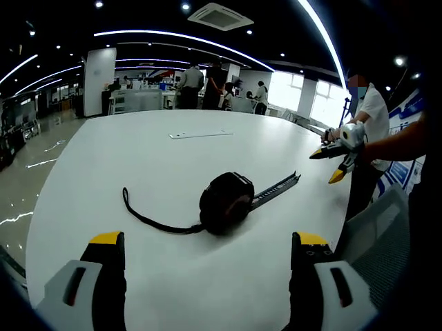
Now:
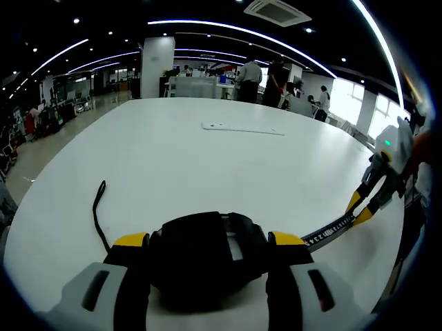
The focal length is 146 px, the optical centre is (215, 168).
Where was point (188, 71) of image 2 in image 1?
[128, 82]
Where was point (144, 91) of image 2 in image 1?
[87, 108]
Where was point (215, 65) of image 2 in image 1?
[153, 72]
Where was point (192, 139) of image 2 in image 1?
[170, 148]
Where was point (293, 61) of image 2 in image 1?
[231, 61]
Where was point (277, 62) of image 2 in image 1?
[216, 65]
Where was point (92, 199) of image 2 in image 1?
[122, 203]
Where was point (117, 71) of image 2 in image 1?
[58, 89]
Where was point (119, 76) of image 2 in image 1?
[61, 95]
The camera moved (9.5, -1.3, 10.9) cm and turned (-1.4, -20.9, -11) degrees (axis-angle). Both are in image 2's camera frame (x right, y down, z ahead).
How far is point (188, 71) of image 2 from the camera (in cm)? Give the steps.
Match in image 1: (128, 82)
Lens distortion: too large to triangulate
Depth: about 498.9 cm
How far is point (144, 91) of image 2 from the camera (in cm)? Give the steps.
Match in image 1: (87, 108)
Lens distortion: too large to triangulate
Depth: about 438.4 cm
